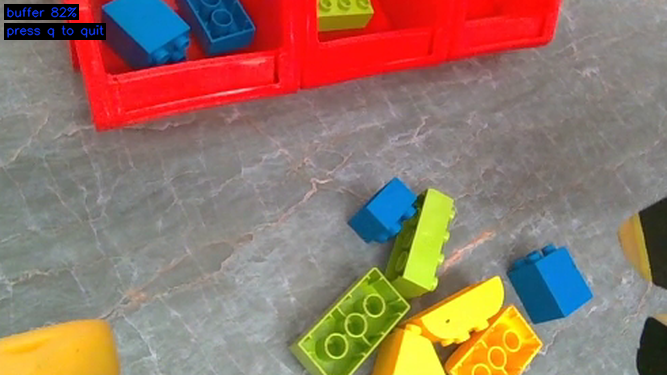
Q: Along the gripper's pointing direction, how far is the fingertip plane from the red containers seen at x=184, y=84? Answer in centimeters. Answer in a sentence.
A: In the gripper's forward direction, the gap from the tips to the red containers seen at x=184, y=84 measures 20.8 cm.
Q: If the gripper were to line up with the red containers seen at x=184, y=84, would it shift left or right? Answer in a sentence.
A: To center on the red containers seen at x=184, y=84, the arm must translate left.
